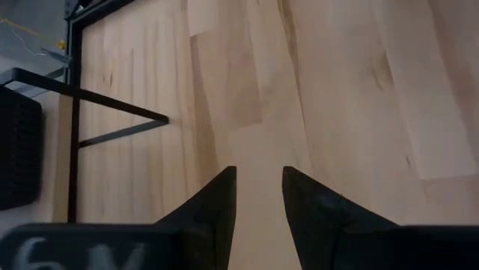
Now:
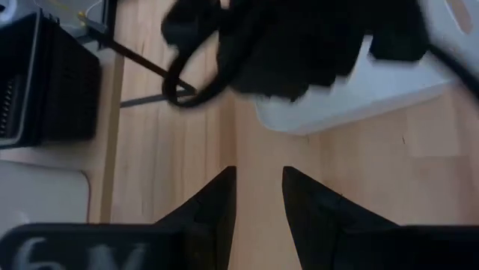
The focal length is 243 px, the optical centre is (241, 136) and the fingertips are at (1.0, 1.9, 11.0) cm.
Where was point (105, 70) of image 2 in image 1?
[49, 116]
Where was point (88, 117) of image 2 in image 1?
[26, 174]
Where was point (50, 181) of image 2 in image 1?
out of view
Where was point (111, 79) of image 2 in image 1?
[55, 125]
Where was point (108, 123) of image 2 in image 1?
[52, 178]
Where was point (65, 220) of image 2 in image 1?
out of view
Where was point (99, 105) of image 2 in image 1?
[43, 157]
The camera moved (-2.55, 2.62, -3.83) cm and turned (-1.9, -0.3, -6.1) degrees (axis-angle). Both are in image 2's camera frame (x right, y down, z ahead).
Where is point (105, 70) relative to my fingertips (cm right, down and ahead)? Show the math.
Match in image 1: (49, 116)
Lens distortion: small
Without the rotation = (49, 116) rotated by (1.9, 0.3, 6.1) degrees = (54, 88)
Disparity in x = 54 - 105 = -51 px
Pixels from centre = 54 - 241 = -187 px
Depth = (focal length * move right - pixels from centre * move ahead) / disparity = (243 * (-2.55) - (-187) * (-3.83)) / (-51) = (-619.65 - 716.21) / (-51) = -1335.86 / (-51) = 26.2 cm
Right of the camera ~ -14.8 cm
Down from the camera ~ -7.3 cm
Offset = (right, down, depth) - fingertips = (-14.8, -7.3, 26.2) - (1.0, 1.9, 11.0) = (-15.8, -9.2, 15.2) cm
Between the fingers? no
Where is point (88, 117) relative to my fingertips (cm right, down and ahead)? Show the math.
Match in image 1: (26, 174)
Lens distortion: small
Without the rotation = (26, 174) rotated by (1.9, 0.3, 6.1) degrees = (27, 143)
Disparity in x = 27 - 88 = -61 px
Pixels from centre = 27 - 241 = -214 px
Depth = (focal length * move right - pixels from centre * move ahead) / disparity = (243 * (-2.55) - (-214) * (-3.83)) / (-61) = (-619.65 - 819.62) / (-61) = -1439.27 / (-61) = 23.6 cm
Right of the camera ~ -15.0 cm
Down from the camera ~ -1.9 cm
Offset = (right, down, depth) - fingertips = (-15.0, -1.9, 23.6) - (1.0, 1.9, 11.0) = (-16.0, -3.8, 12.6) cm
Between the fingers? no
